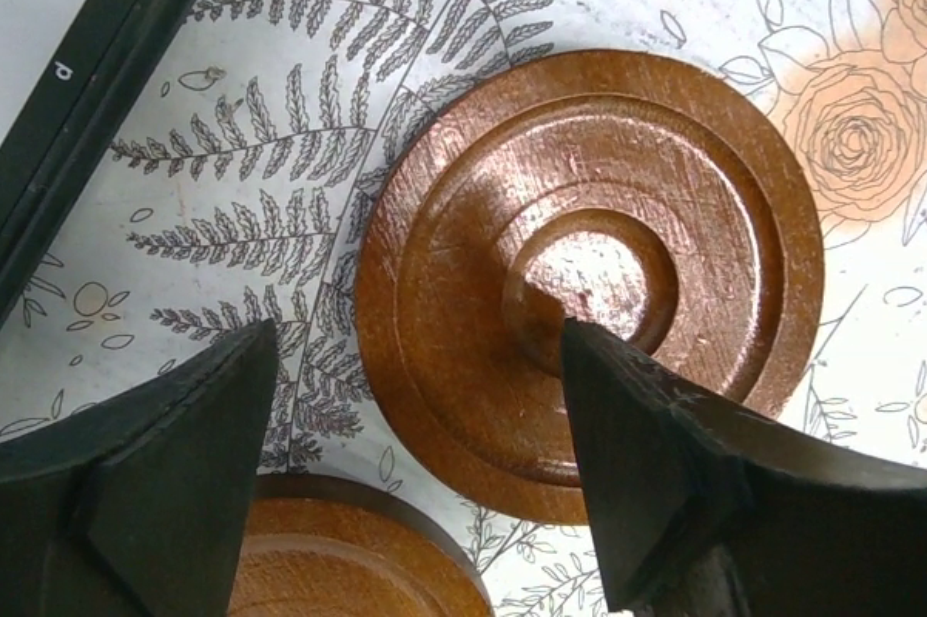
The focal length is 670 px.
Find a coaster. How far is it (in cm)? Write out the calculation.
Location: (594, 199)
Endpoints: (373, 392), (794, 157)
Size in the image = √((794 − 373)² + (392 − 157)²) = 482 px
Actual size ≈ 10.8 cm
Distance from the camera = focal length × actual size ÷ size in the image = 670 × 10.8 ÷ 482 = 15.0 cm
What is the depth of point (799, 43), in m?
0.155
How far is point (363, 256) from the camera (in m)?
0.144
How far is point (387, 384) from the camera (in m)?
0.150
